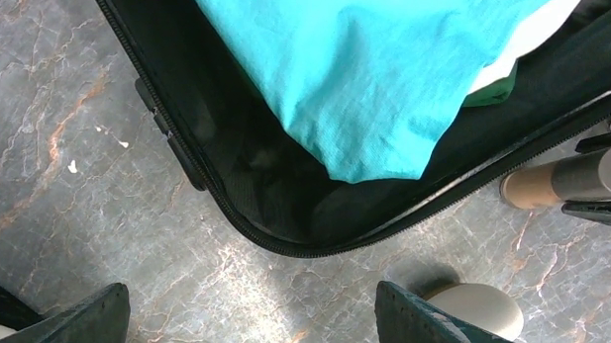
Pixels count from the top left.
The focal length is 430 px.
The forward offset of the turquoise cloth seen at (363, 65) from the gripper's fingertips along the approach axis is 13.6cm.
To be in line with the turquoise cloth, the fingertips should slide 6.2cm to the right.
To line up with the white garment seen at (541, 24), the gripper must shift right.
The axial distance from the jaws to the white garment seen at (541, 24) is 16.8cm.
